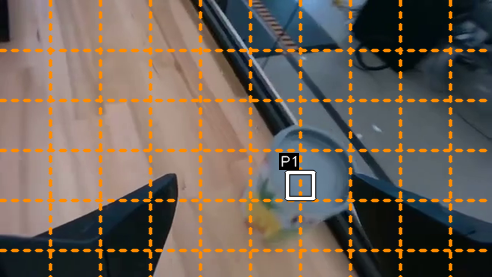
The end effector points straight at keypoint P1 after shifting 1.1 inches right and 1.3 inches down.
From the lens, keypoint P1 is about 6.7 inches away.
